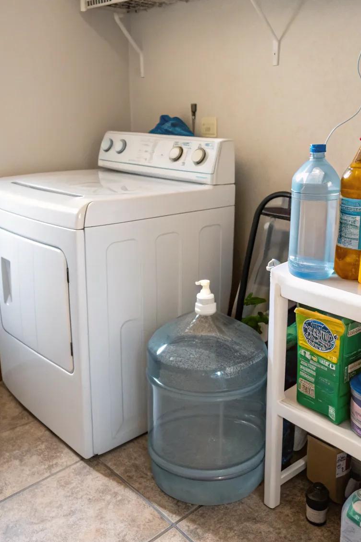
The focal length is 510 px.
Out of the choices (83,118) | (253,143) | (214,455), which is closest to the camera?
(214,455)

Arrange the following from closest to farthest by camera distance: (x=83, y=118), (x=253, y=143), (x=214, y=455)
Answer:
(x=214, y=455)
(x=253, y=143)
(x=83, y=118)

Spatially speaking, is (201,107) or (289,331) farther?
(201,107)

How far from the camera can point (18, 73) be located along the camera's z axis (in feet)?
7.11

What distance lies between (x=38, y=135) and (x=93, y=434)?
52.2 inches

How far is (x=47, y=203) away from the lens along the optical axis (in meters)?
1.63

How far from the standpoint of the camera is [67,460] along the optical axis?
1.79 meters

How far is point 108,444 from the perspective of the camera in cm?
180

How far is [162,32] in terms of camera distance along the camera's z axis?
7.55 ft

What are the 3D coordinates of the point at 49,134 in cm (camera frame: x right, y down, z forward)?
(-60, -62, 232)

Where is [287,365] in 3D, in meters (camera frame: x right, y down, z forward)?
(0.34, 0.29, 1.59)

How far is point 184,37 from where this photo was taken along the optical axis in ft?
7.21

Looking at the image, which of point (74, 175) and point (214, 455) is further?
point (74, 175)

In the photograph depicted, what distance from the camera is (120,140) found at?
7.43 ft

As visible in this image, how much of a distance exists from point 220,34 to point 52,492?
5.92ft

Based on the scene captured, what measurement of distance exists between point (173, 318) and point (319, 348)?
0.67 m

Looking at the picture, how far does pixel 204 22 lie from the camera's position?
210 centimetres

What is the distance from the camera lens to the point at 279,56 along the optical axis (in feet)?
6.03

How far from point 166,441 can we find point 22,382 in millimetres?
693

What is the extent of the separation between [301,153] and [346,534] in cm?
123

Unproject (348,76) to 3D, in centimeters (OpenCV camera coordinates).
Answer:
(56, -64, 164)

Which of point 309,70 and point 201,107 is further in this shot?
point 201,107

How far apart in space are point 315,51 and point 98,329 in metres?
1.20
